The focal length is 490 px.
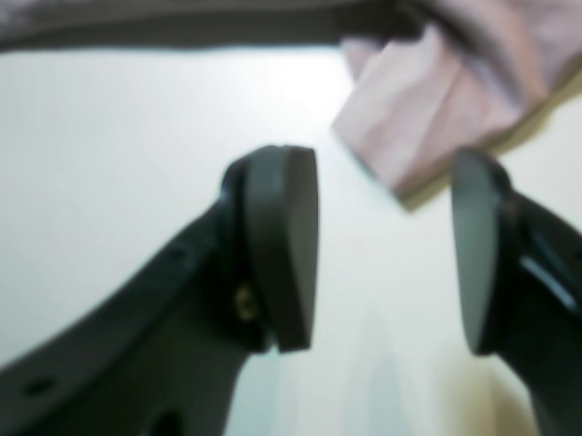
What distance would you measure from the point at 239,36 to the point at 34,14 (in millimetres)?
103

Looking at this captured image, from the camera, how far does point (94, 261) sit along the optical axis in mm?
214

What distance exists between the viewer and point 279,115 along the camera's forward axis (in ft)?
0.65

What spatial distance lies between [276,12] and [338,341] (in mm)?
137

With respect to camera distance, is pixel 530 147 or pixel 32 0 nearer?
pixel 530 147

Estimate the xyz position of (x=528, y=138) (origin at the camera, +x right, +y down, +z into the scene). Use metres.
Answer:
(0.082, -0.028, 0.157)

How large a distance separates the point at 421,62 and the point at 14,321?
0.19 metres

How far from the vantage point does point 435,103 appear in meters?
0.17

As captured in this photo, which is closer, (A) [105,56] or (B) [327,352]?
(B) [327,352]

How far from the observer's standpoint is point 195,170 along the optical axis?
20.6 cm

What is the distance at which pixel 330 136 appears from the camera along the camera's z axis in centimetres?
18.8

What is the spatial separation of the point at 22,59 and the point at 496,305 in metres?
0.25

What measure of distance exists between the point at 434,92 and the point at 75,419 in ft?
0.49

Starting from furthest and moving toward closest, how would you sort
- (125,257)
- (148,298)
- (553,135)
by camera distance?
(125,257) → (553,135) → (148,298)

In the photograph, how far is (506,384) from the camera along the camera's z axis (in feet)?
0.48

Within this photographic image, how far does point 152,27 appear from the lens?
0.757ft

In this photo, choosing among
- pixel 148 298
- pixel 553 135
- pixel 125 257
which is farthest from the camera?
pixel 125 257

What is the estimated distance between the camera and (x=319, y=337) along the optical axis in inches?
6.88

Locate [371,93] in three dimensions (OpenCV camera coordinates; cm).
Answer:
(3.0, -4.6, 17.8)

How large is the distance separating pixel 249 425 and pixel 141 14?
0.591ft

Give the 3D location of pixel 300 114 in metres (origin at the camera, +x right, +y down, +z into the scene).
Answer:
(0.005, -0.041, 0.194)

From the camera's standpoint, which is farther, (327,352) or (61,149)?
(61,149)

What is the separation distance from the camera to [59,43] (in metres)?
0.25
